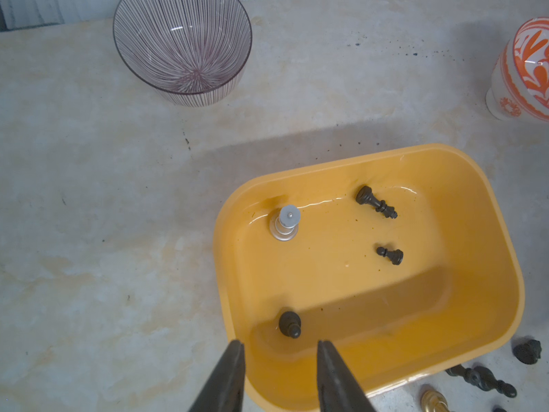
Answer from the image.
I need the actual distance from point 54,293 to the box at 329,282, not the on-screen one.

0.251 m.

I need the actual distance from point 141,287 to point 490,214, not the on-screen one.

0.317 m.

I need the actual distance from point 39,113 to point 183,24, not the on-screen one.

0.164 m.

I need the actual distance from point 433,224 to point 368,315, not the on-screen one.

0.120 m.

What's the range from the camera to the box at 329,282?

0.228 m.

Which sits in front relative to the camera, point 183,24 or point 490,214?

Point 490,214.

